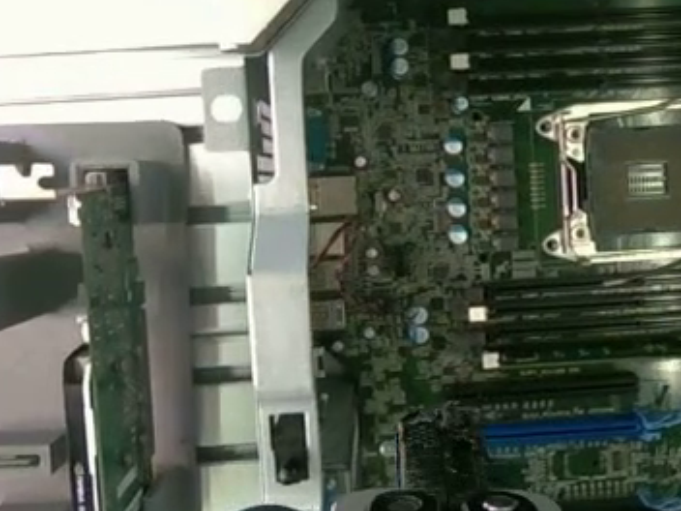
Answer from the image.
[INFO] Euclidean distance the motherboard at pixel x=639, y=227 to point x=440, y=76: 11.8 centimetres
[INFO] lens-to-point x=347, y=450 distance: 28.4 centimetres
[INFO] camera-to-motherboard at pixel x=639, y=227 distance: 34.9 centimetres
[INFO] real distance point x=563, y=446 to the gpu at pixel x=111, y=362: 21.0 centimetres
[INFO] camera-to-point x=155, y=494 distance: 35.8 centimetres
